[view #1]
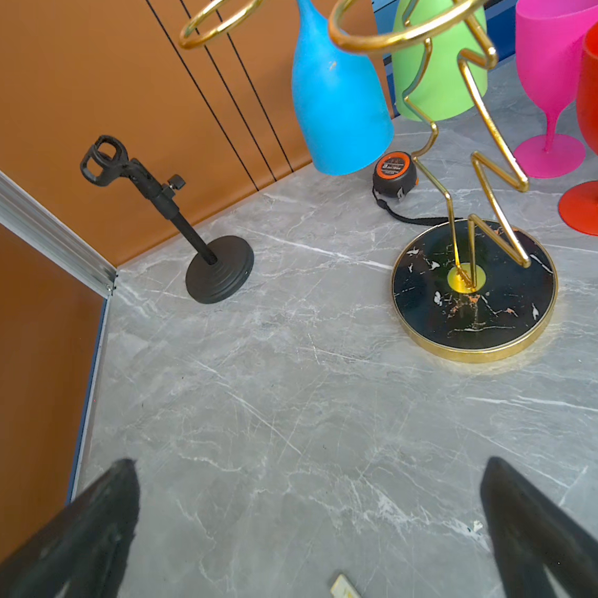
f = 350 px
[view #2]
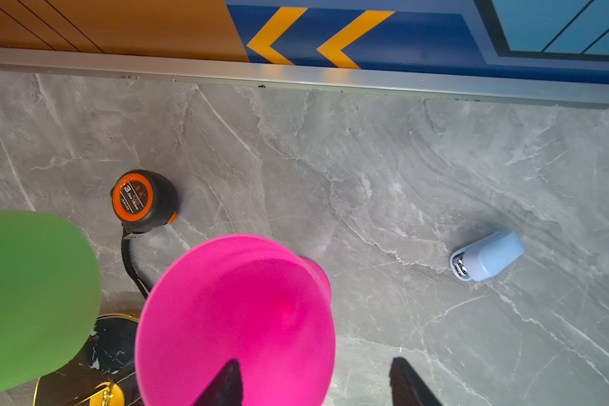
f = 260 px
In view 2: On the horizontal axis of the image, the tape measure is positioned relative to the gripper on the left.
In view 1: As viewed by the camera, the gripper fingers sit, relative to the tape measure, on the left.
